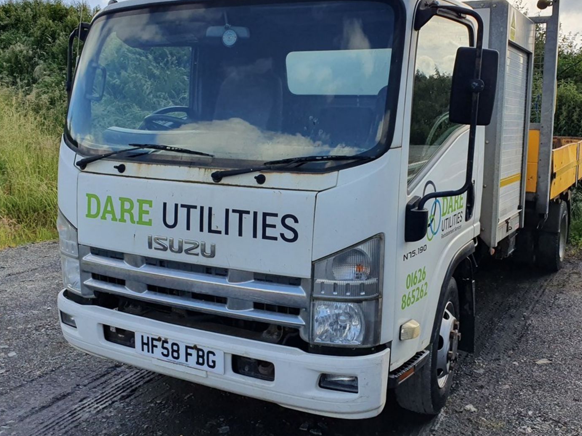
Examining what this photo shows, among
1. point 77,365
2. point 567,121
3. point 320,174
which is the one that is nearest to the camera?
point 320,174

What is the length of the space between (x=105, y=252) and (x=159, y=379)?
117cm

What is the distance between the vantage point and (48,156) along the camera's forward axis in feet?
30.5

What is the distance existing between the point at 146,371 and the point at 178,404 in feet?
1.72

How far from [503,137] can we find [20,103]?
32.6ft

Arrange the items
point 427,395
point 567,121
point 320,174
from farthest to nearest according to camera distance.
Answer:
1. point 567,121
2. point 427,395
3. point 320,174

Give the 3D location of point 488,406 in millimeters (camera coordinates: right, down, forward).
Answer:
(1161, 1105, 3525)

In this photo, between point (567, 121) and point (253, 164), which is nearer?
point (253, 164)

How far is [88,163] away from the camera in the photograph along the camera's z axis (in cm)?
295

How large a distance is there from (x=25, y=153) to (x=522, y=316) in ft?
24.5

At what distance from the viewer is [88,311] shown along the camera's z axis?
3.02m

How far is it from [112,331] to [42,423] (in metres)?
0.78

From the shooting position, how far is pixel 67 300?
3.16 m

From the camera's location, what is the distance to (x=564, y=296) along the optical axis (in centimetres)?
554

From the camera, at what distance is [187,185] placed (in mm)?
2688

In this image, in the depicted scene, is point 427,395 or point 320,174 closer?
point 320,174

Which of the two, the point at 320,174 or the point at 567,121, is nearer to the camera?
the point at 320,174

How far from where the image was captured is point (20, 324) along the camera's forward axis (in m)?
4.69

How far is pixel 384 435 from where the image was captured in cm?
322

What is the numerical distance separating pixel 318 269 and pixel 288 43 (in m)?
1.09

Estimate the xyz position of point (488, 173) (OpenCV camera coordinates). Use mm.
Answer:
(1290, -292, 3826)

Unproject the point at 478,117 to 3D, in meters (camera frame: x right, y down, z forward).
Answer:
(0.83, -0.45, 2.58)

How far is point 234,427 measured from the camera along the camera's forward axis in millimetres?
3268
